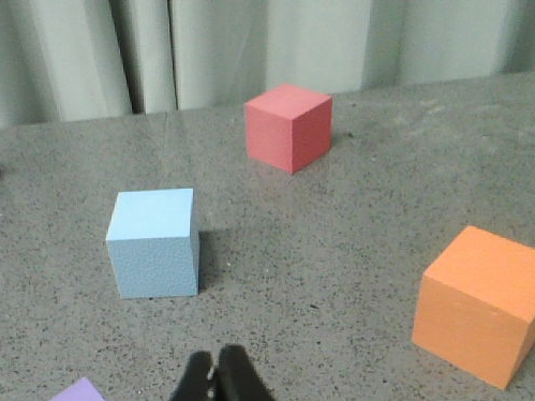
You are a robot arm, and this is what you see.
(1) In a left-right mirrored copy of the photo, which side of the textured red cube at (286, 118) is the orange cube at (487, 294) on, right or left?
Solution: left
(2) Is a right pan the correct fix for the blue block at (153, 240) being off-centre?
Solution: no
(3) Facing the camera, which way do I nudge the blue block at (153, 240) so it gets nearer the orange cube at (487, 294), my right or left?
Solution: left
(4) In standard image coordinates, where y grows downward, which of the textured red cube at (286, 118) or the blue block at (153, 240) has the smaller y value?
Solution: the textured red cube
(5) If both were the same real size, which would look smaller in the photo: the orange cube at (487, 294) or the textured red cube at (286, 118)?
Solution: the textured red cube
